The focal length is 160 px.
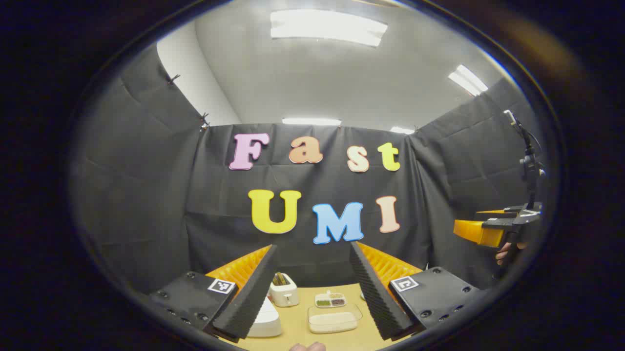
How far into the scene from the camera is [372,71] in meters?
1.77

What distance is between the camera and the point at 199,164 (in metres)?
1.06

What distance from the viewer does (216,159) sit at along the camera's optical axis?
1110 mm

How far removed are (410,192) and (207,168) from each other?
1661 millimetres

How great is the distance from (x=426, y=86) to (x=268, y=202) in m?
3.13

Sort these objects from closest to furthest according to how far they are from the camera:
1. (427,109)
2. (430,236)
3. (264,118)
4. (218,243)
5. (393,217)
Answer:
(430,236), (218,243), (393,217), (427,109), (264,118)

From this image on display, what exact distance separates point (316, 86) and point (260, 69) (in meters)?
1.03

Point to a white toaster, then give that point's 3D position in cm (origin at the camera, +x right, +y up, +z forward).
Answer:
(284, 290), at (-14.5, -64.9, 58.7)

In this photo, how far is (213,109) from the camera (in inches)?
79.91

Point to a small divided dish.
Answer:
(330, 300)

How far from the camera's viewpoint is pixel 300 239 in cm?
100.1

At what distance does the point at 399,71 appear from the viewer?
160.6 cm

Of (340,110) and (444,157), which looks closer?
(444,157)

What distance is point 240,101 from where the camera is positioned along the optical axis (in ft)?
8.39

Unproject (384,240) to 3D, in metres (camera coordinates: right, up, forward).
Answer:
(0.564, -0.560, 1.045)

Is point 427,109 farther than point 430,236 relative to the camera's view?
Yes

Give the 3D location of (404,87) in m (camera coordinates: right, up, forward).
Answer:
(1.603, 1.801, 1.930)

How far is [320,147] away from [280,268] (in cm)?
110.9

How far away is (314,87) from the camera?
231.2cm
